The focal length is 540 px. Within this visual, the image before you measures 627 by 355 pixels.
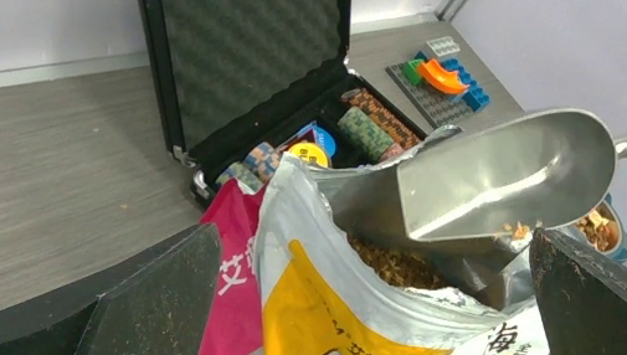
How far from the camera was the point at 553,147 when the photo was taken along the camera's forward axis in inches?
12.05

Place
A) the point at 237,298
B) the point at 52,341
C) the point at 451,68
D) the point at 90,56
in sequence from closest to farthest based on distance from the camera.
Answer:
the point at 52,341, the point at 237,298, the point at 90,56, the point at 451,68

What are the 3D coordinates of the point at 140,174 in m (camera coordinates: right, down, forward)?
(-0.169, -0.003, 0.561)

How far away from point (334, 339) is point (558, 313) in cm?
15.9

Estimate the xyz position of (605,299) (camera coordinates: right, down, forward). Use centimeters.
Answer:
(5.4, 2.3, 9.3)

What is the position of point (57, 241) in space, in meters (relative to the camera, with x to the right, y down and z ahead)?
(-0.217, 0.055, 0.493)

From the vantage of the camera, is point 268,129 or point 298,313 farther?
point 268,129

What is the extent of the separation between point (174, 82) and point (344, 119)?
0.782 feet

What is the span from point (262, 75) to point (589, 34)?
57.1 cm

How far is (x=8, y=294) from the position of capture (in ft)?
1.493

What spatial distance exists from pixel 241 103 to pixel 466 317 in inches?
16.31

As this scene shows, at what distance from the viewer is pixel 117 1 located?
0.586 metres

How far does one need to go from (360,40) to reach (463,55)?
8.94 inches

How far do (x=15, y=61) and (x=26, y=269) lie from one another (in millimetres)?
231

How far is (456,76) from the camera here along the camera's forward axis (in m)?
0.817

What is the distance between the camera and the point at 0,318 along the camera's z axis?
88 millimetres

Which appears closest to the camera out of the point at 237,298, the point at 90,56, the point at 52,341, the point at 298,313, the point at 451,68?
the point at 52,341

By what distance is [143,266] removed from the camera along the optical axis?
4.38 inches

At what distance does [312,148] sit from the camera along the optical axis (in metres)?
0.632

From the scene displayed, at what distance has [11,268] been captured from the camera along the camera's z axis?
46.7 cm

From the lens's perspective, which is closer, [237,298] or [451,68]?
[237,298]

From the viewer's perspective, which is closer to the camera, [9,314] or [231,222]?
[9,314]

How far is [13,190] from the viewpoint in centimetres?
50.4
